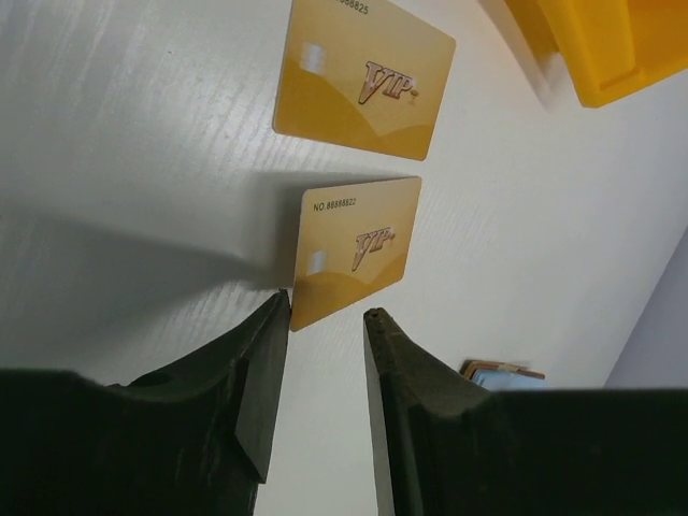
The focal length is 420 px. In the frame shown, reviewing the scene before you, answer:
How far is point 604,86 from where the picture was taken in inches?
8.66

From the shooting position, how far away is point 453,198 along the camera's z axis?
0.228 m

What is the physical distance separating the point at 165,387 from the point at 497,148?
0.219 m

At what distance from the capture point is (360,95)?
16.1cm

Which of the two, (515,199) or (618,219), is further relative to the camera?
(618,219)

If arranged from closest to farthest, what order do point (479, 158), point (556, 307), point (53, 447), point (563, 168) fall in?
point (53, 447), point (479, 158), point (563, 168), point (556, 307)

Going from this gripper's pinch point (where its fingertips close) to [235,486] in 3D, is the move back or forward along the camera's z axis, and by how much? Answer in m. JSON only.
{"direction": "back", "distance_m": 0.069}

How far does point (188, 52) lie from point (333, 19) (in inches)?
2.08

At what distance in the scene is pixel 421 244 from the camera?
22.4 cm

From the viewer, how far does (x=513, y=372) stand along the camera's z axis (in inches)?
14.84

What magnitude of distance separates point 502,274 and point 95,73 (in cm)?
27.3

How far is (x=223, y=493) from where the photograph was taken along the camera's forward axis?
7.4 cm

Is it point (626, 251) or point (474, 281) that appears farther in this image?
point (626, 251)

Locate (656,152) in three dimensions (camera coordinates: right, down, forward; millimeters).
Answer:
(340, -122, 457)

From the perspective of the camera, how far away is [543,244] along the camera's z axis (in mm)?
336

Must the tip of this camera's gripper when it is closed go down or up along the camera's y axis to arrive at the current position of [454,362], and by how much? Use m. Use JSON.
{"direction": "down", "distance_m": 0.053}

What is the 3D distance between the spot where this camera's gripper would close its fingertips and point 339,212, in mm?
42

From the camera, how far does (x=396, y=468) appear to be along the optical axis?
78mm

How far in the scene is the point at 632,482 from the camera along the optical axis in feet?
0.096

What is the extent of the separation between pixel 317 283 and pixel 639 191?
0.461 m

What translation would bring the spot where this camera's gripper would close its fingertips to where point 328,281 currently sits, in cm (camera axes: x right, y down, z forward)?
(-0.1, -1.1, 2.6)

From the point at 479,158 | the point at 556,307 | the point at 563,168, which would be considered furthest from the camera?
the point at 556,307

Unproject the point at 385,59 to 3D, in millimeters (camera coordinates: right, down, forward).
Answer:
(15, -79, 162)

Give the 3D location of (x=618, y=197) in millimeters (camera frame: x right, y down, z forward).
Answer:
(276, -67, 423)

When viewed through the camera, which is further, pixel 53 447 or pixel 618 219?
pixel 618 219

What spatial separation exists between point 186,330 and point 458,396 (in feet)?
0.354

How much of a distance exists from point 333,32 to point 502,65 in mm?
112
